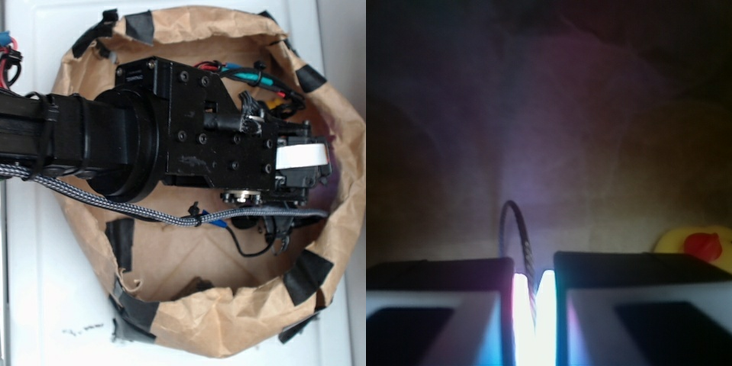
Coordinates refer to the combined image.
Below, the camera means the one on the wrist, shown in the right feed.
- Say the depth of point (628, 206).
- Relative to the camera, point (628, 206) sits at a depth of 3.6 inches.
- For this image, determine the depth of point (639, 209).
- Point (639, 209) is at a depth of 3.6 inches.
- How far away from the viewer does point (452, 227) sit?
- From the viewpoint of this photo, point (452, 227) is 3.1 inches away.
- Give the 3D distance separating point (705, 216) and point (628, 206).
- The vector from point (705, 216) to point (628, 206) has a length of 1.2 inches.
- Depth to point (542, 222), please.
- The estimated depth of point (542, 222) from the camera is 3.3 inches.
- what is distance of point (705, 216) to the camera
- In camera coordinates, point (705, 216) has a depth of 3.7 inches.
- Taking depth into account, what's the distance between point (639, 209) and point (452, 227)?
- The direct distance between point (639, 209) and point (452, 227) works out to 2.5 inches.
